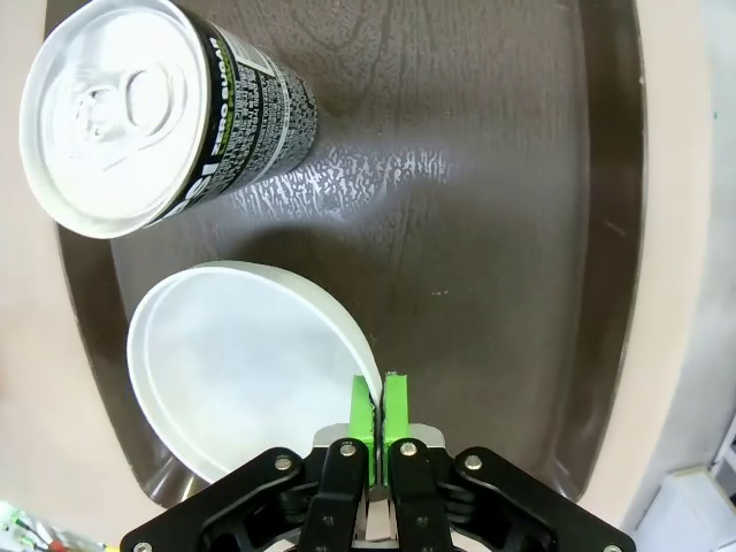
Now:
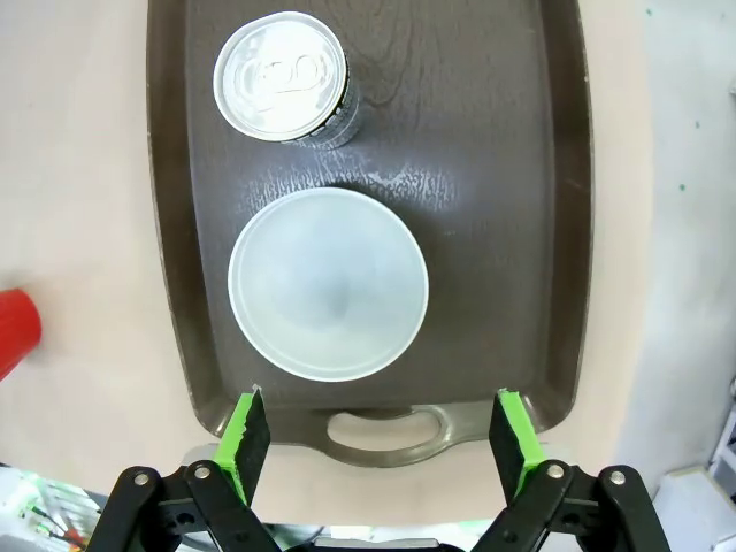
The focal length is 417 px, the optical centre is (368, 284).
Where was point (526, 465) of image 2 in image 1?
on the gripper
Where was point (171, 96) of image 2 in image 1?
hidden
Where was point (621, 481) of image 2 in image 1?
on the gripper
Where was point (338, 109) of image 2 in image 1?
[209, 167]
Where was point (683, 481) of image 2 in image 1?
[685, 481]
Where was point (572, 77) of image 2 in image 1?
[620, 75]
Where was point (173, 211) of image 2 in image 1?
[83, 260]
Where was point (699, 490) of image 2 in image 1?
[701, 491]
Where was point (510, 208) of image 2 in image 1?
[525, 258]
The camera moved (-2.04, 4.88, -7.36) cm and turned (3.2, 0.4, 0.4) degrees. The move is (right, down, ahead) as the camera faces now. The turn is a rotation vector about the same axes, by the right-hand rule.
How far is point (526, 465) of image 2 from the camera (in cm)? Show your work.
Same point in image 1: it moves with the camera, so can't triangulate
Estimated depth ≈ 9.3 cm
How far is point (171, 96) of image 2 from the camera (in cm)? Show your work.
Same point in image 1: hidden, so can't triangulate
Estimated depth ≈ 24.4 cm
